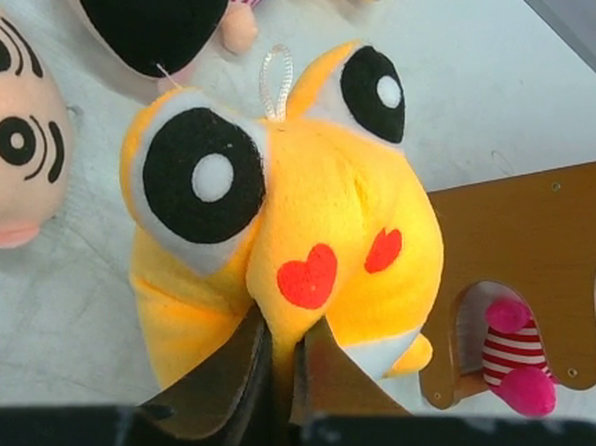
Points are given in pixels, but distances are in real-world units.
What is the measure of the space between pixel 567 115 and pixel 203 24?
0.483m

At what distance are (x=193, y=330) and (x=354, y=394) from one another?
0.069 meters

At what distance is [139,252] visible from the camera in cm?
14.1

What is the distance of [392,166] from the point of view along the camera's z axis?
149 millimetres

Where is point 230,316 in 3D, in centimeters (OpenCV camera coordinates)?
(-1.7, 2.4, 13.8)

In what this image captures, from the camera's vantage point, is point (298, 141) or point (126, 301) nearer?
point (298, 141)

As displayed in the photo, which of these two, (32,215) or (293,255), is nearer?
(293,255)

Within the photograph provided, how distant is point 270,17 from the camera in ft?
1.443

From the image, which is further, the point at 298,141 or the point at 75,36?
the point at 75,36

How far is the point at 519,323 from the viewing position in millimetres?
426

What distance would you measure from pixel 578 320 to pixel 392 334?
0.841 feet

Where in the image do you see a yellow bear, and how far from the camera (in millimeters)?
(287, 213), 125 millimeters

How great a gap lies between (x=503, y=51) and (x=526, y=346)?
12.71 inches

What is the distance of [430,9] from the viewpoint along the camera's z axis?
0.533 metres

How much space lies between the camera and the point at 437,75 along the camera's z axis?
20.87 inches

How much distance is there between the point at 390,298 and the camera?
0.150 metres

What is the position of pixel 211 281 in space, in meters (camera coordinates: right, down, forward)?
(-0.021, 0.014, 0.132)

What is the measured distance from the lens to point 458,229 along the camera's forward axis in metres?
0.438
